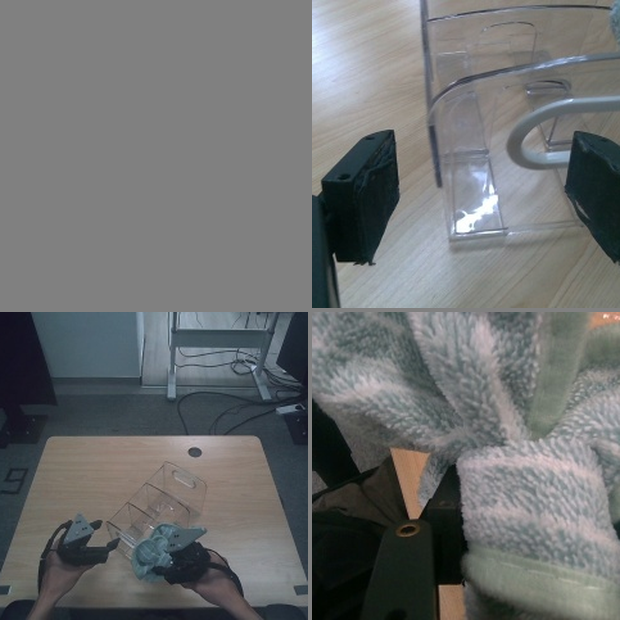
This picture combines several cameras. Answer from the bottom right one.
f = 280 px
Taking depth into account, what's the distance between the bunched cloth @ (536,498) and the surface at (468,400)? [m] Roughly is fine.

0.03m

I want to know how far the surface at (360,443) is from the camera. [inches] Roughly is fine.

42in

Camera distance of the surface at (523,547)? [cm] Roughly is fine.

6cm

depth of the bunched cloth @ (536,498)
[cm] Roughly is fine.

6cm

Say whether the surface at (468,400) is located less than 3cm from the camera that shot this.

no

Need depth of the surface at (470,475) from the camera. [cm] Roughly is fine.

7cm

